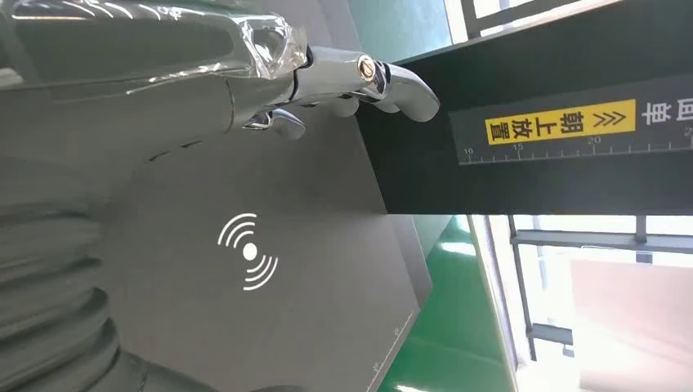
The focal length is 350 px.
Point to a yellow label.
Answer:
(559, 122)

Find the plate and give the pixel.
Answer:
(287, 327)

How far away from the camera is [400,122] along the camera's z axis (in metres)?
0.245
